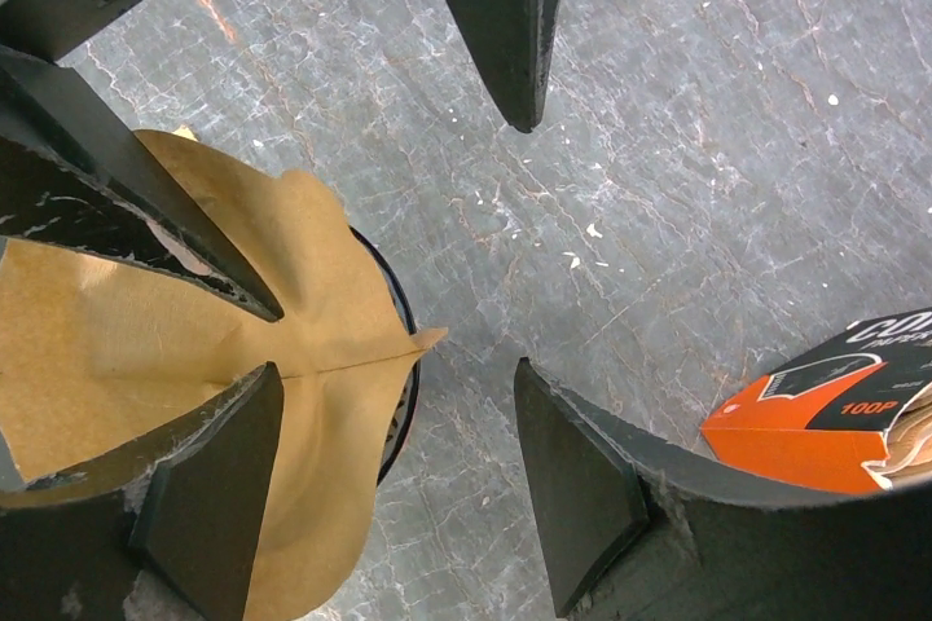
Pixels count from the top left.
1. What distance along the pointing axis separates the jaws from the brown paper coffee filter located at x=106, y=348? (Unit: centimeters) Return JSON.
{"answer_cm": 0.6}
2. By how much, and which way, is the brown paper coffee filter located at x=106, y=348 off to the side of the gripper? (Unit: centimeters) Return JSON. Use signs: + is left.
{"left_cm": 7.8}
